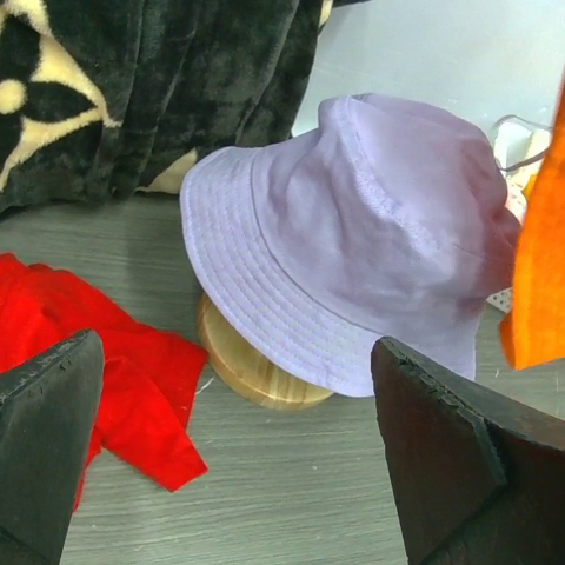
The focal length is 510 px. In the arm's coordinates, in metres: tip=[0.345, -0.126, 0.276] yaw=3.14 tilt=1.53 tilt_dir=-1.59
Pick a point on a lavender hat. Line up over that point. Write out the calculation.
Lavender hat: pixel (351, 228)
Going straight down, the gripper lands at: (100, 531)
Error right in the image ≈ 0.083 m
Error up in the image ≈ 0.116 m
Image right, in the arm's axes = (cos(yaw), sin(yaw)) = (cos(3.14), sin(3.14)) = (-1.000, 0.002)
Image up, in the arm's axes = (-sin(yaw), cos(yaw)) = (-0.002, -1.000)
Move = error right · image right + error up · image up = 0.083 · (-1.000, 0.002) + 0.116 · (-0.002, -1.000) = (-0.083, -0.116) m
Target = tip + move = (0.345, -0.126) + (-0.083, -0.116) = (0.262, -0.242) m
Distance to move = √((-0.083)² + (-0.116)²) = 0.143 m
Already lined up (within 0.02 m)? 0.143 ≥ 0.02, so no
